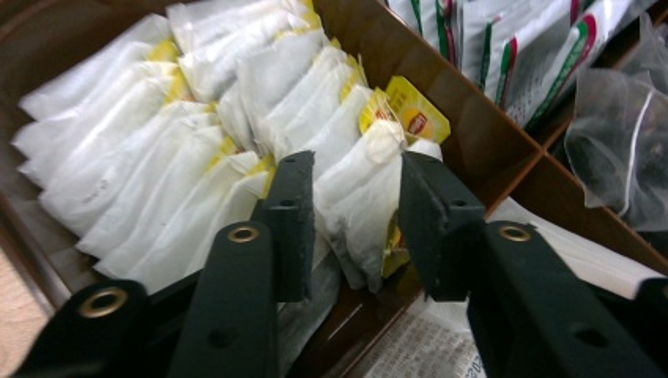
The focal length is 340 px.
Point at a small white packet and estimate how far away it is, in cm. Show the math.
Position in the image: (59, 95)
Opposite edges: (30, 114), (167, 24)
Apparent span = √((167 − 30)² + (114 − 24)²) = 164 px
Real span ≈ 5.1 cm
Depth = focal length × real span ÷ apparent span = 340 × 5.1 ÷ 164 = 10.6 cm
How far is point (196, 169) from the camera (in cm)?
10.7
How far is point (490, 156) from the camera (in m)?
0.125
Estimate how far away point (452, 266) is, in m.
0.075
